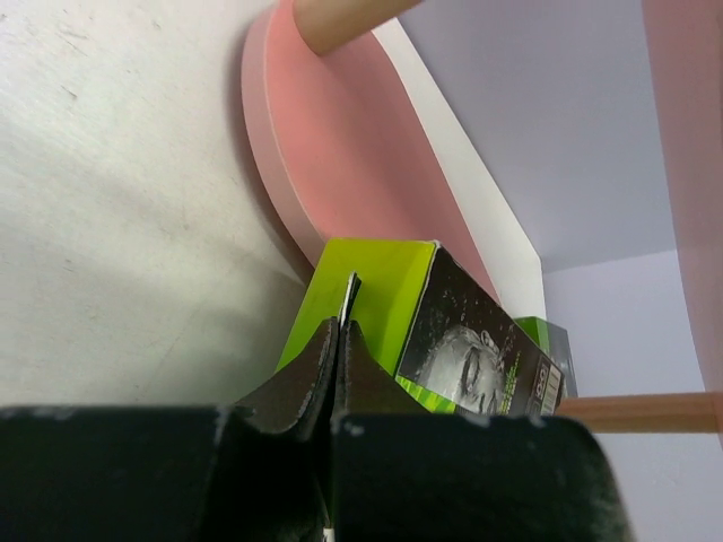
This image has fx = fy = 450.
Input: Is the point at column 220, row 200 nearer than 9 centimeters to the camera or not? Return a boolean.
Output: false
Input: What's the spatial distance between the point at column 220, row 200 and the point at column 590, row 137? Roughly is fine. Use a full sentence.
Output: The distance of the point at column 220, row 200 from the point at column 590, row 137 is about 51 centimeters.
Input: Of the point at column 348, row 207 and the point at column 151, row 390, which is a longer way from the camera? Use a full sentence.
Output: Of the point at column 348, row 207 and the point at column 151, row 390, the more remote from the camera is the point at column 348, row 207.
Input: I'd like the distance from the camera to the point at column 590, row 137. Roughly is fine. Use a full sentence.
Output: The point at column 590, row 137 lies at roughly 55 centimeters from the camera.
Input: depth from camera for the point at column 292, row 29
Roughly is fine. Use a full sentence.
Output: The camera sees the point at column 292, row 29 at a depth of 22 centimeters.
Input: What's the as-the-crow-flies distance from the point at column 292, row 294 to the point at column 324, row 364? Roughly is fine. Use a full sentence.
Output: The distance of the point at column 292, row 294 from the point at column 324, row 364 is about 13 centimeters.
